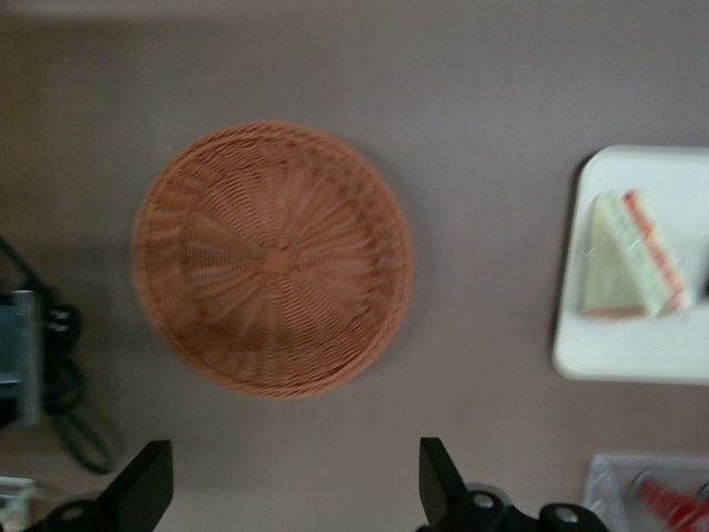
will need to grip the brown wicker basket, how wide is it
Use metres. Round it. 0.29 metres
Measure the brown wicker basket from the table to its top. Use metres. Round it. 0.06 metres
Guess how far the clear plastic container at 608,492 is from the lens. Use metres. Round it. 0.56 metres
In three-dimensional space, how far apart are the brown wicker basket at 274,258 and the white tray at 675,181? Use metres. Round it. 0.46 metres
